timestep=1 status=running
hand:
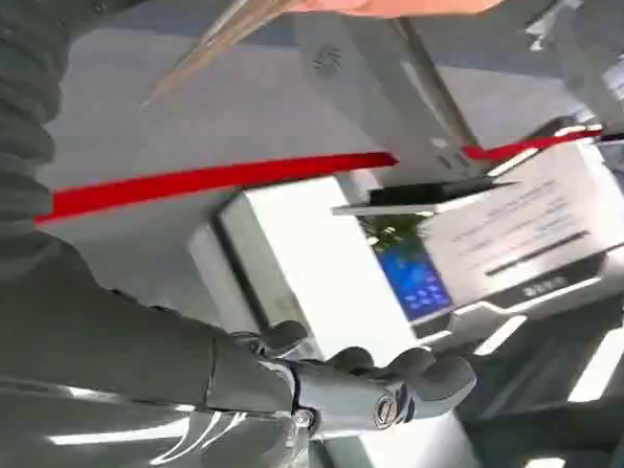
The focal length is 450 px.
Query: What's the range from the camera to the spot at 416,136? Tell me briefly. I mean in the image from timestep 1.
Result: It's about 1114 millimetres away.
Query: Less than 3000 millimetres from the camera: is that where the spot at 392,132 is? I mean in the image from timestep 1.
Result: Yes.
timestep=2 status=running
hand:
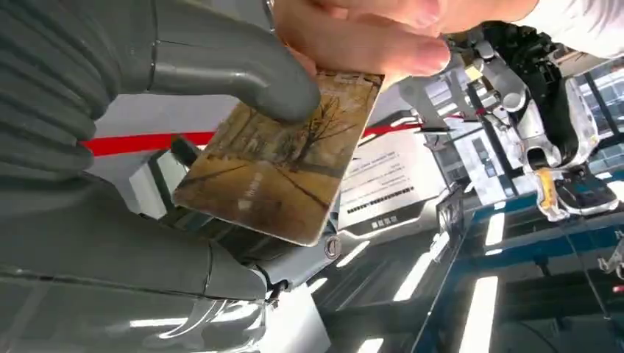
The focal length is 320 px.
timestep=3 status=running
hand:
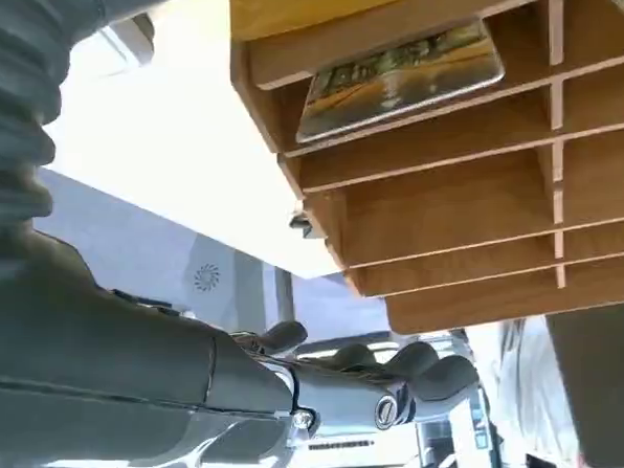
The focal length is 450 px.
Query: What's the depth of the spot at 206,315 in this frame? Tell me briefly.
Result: About 1450 millimetres.
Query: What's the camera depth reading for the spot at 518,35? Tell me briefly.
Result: Estimated at 147 millimetres.
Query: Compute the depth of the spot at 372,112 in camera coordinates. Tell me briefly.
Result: The camera is 113 millimetres from the spot at 372,112.
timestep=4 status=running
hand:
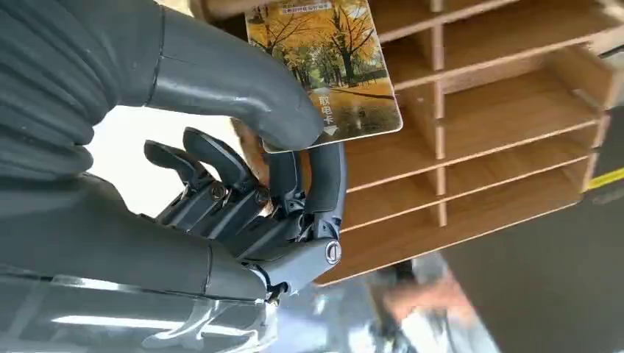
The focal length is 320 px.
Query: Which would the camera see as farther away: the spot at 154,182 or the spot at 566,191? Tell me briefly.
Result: The spot at 154,182 is more distant.
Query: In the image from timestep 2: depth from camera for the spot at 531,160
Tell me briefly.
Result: Depth: 1337 millimetres.
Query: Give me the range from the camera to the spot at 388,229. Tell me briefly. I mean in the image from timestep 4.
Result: Maybe 218 millimetres.
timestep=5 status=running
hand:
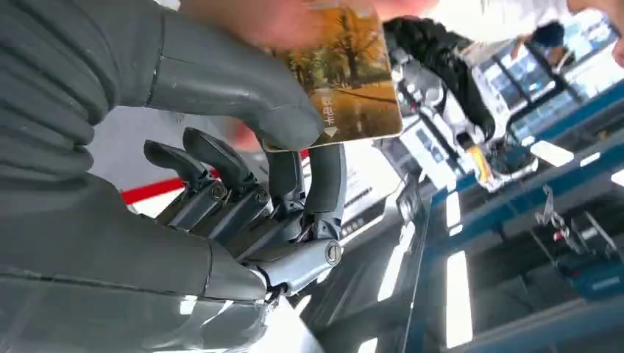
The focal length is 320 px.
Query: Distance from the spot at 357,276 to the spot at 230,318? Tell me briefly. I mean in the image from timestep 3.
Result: Approximately 1231 millimetres.
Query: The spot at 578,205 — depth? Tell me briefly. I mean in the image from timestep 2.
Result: Maybe 1481 millimetres.
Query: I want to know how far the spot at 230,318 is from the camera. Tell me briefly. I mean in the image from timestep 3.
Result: Depth: 1411 millimetres.
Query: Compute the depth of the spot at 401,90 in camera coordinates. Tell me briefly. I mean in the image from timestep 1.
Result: About 1165 millimetres from the camera.
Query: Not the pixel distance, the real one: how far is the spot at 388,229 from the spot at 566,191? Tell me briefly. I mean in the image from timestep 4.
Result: Roughly 123 millimetres.
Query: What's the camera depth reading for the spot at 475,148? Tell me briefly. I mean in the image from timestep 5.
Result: The spot at 475,148 sits about 1569 millimetres away.
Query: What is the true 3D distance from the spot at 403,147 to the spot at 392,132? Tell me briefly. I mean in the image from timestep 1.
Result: I'd say 51 millimetres.
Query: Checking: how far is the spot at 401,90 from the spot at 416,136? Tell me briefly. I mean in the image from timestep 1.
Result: Approximately 142 millimetres.
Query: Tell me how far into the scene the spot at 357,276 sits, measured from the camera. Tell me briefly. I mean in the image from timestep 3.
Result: Roughly 233 millimetres from the viewpoint.
